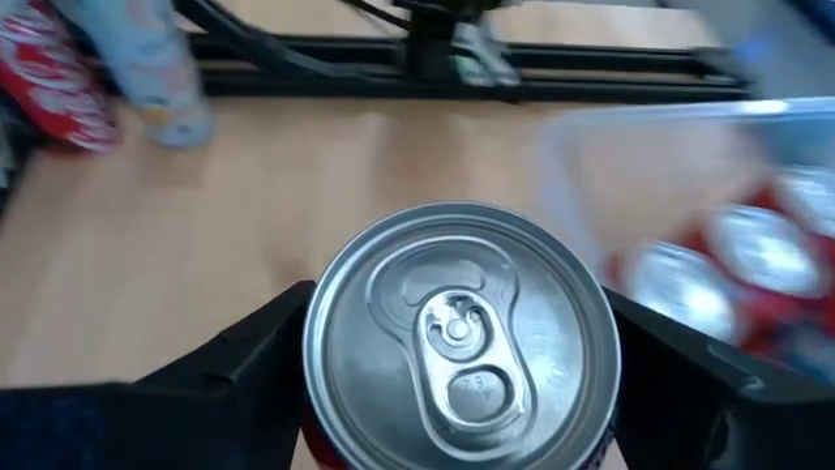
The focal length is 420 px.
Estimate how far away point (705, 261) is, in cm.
22.7
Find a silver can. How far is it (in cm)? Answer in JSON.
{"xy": [462, 346], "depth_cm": 7.9}
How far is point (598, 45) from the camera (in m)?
0.514
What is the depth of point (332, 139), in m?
0.405
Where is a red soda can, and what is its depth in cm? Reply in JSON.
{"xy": [47, 82], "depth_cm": 29.9}
